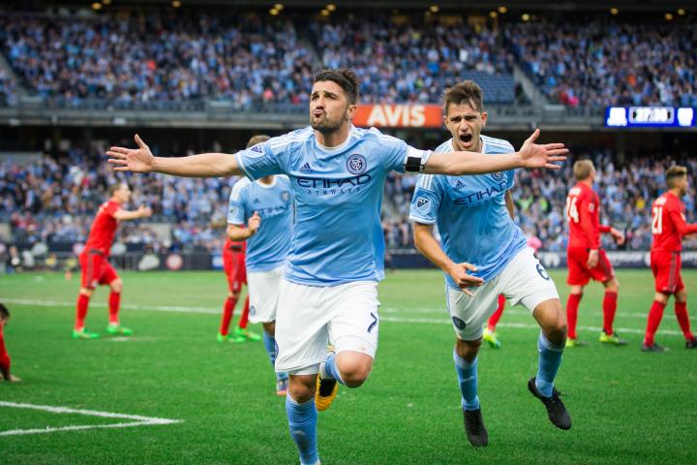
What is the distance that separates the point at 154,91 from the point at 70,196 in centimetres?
732

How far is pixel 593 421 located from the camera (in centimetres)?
791

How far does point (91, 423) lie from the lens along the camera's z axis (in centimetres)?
807

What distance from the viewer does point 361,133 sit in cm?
646

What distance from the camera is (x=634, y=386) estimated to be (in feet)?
31.8

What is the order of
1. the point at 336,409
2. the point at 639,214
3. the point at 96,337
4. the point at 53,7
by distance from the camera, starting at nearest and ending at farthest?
the point at 336,409
the point at 96,337
the point at 639,214
the point at 53,7

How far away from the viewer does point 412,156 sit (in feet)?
20.5

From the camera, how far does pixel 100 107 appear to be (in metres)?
44.7

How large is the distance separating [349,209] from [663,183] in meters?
41.3

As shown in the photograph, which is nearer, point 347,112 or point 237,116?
point 347,112

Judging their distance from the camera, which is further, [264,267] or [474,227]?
[264,267]

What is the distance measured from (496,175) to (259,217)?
148 inches

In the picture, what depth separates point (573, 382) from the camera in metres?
10.0

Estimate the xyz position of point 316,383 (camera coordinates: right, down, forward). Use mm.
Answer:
(-226, 1048, 6328)

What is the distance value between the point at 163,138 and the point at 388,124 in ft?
41.9

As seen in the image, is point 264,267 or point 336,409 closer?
point 336,409

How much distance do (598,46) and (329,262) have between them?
49.9 metres

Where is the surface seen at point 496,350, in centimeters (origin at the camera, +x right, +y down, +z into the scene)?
(209, 167, 1290)

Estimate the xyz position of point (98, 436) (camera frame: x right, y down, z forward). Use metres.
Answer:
(-2.07, 1.69, 7.53)

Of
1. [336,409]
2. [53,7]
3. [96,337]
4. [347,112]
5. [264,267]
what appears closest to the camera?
[347,112]

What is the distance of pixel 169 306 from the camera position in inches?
851

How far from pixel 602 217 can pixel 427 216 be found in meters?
36.9

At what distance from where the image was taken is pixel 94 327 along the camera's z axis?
17.1 meters
